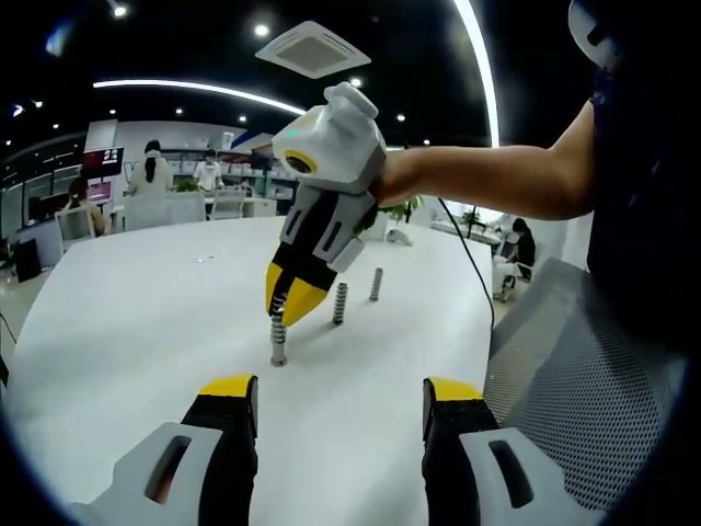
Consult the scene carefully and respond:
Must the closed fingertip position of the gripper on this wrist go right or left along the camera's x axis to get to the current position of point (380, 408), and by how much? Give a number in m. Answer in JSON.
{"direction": "right", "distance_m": 0.028}

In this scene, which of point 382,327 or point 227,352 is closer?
point 227,352

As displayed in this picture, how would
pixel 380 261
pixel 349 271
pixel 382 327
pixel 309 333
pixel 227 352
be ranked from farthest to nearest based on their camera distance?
1. pixel 380 261
2. pixel 349 271
3. pixel 382 327
4. pixel 309 333
5. pixel 227 352

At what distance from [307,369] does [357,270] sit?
35.5 centimetres

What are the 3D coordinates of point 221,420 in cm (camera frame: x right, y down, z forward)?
(-4.6, 5.4, 6.3)

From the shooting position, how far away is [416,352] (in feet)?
0.890

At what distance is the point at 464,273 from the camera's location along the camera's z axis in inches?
26.56

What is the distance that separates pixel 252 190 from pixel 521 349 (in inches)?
175.34

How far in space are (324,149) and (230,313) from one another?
255mm

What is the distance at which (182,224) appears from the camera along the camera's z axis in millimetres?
898

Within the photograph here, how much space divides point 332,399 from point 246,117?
5580 mm

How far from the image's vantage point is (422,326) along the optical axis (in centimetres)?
33.6

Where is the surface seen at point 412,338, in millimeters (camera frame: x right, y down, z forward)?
(91, 92, 302)

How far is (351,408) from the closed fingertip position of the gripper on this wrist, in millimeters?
91

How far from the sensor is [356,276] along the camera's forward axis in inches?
20.19

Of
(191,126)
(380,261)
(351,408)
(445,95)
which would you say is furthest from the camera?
(191,126)

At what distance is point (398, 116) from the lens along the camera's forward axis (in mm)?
3678

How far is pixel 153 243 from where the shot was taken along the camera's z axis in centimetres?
54.7

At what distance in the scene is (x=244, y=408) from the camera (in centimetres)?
7.4

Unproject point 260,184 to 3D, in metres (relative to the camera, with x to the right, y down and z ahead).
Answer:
(-1.666, -1.667, 4.035)

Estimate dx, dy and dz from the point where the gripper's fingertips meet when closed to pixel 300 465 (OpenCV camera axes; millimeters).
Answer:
(-36, 79, 3)

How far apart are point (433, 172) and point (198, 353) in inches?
12.37

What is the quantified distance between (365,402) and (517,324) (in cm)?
28.7

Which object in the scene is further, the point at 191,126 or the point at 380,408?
the point at 191,126

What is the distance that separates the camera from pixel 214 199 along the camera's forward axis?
2541 millimetres

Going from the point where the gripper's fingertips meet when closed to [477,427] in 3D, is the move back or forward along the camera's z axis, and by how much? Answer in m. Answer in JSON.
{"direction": "back", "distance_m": 0.057}

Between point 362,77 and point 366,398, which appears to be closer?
point 366,398
